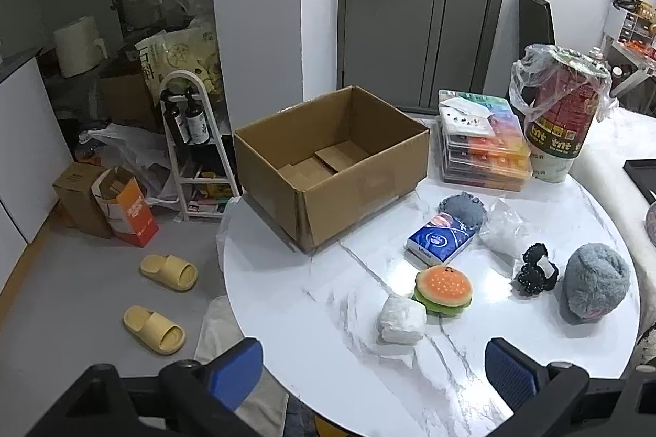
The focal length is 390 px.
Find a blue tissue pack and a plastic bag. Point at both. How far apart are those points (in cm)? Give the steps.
Blue tissue pack: at (445, 235), depth ≈ 46.3 cm
Plastic bag: at (546, 64), depth ≈ 47.9 cm
Offset across the image ≈ 29.9 cm
Depth offset = 47.9 − 46.3 = 1.6 cm
Straight-line distance = √(offset across the image² + depth offset²) = √(29.9² + 1.6²) = 29.9 cm
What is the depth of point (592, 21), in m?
1.56
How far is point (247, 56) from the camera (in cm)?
96.7
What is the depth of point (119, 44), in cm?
149.2
